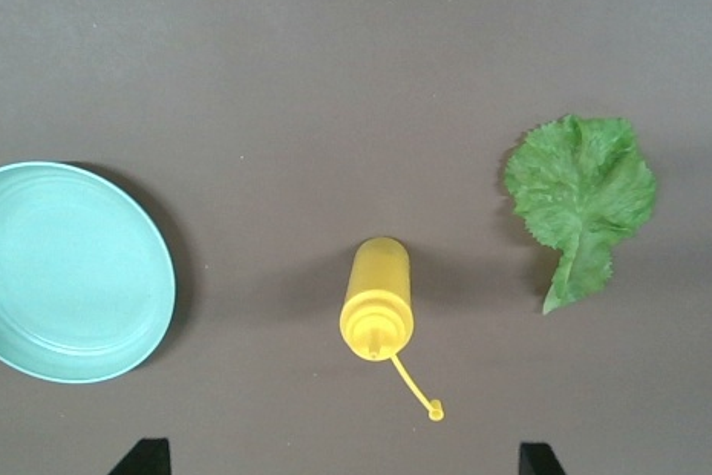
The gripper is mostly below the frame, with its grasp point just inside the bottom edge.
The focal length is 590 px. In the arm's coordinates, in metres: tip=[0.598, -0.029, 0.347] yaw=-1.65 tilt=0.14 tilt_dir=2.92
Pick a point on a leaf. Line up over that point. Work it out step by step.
Leaf: at (581, 184)
Spot straight below the gripper: (380, 206)
Gap right in the image ≈ 0.163 m
Gap up in the image ≈ 0.019 m
Image right, in the arm's axes = (cos(yaw), sin(yaw)) = (cos(-1.65), sin(-1.65)) = (-0.079, -0.997)
Image up, in the arm's axes = (-sin(yaw), cos(yaw)) = (0.997, -0.079)
Move = gap right × image right + gap up × image up = 0.163 × (-0.079, -0.997) + 0.019 × (0.997, -0.079) = (0.006, -0.164) m
New position = tip + move = (0.598, -0.029) + (0.006, -0.164) = (0.604, -0.193) m
Length of the move = √(0.006² + (-0.164)²) = 0.164 m
Lined up already (within 0.02 m)? 0.164 ≥ 0.02, so no
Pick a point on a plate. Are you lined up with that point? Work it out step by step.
Plate: at (57, 275)
Spot straight below the gripper: (380, 206)
Gap right in the image ≈ -0.284 m
Gap up in the image ≈ -0.058 m
Image right, in the arm's axes = (cos(yaw), sin(yaw)) = (cos(-1.65), sin(-1.65)) = (-0.079, -0.997)
Image up, in the arm's axes = (-sin(yaw), cos(yaw)) = (0.997, -0.079)
Move = gap right × image right + gap up × image up = -0.284 × (-0.079, -0.997) + (-0.058) × (0.997, -0.079) = (-0.035, 0.288) m
New position = tip + move = (0.598, -0.029) + (-0.035, 0.288) = (0.563, 0.259) m
Length of the move = √((-0.035)² + 0.288²) = 0.290 m
Lined up (within 0.02 m)? 0.290 ≥ 0.02, so no
